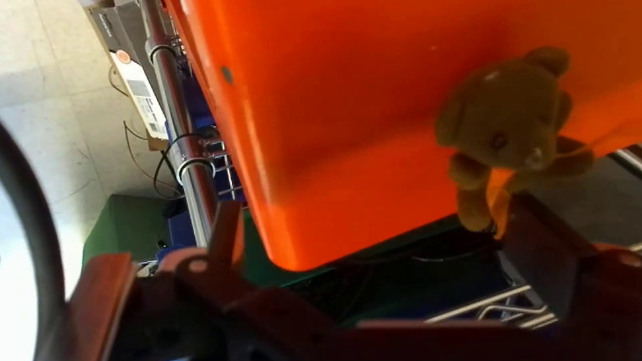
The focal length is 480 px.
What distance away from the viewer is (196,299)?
0.106m

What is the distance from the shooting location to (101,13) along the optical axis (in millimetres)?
858

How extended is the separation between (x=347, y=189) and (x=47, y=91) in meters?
1.114

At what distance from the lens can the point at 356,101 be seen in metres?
0.153

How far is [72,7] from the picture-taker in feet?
3.199

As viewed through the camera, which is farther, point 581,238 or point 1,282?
point 1,282

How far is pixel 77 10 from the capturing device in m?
0.983

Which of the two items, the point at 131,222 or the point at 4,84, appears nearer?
the point at 4,84

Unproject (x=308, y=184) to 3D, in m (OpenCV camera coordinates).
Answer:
(-0.004, 0.001, 0.167)

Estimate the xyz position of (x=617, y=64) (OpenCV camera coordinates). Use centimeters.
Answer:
(11.1, -4.4, 18.9)

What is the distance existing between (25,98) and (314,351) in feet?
3.946

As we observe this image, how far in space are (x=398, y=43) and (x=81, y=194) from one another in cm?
131.0

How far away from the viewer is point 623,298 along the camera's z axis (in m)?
0.099

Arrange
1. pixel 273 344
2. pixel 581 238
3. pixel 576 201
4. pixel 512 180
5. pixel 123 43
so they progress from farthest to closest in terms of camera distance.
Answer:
pixel 123 43 > pixel 576 201 > pixel 512 180 > pixel 581 238 > pixel 273 344

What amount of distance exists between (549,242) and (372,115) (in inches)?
2.51

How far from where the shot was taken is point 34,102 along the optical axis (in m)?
1.069

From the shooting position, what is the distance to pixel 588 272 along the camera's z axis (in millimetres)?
125

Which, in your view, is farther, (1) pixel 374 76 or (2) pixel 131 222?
(2) pixel 131 222

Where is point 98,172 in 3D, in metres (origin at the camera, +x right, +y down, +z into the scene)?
(-0.589, -0.021, 1.251)

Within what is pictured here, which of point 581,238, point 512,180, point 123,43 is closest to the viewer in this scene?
point 581,238

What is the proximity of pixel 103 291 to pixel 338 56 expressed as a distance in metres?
0.089

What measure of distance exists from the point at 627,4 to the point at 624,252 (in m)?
0.096

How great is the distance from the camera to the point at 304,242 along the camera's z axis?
184mm
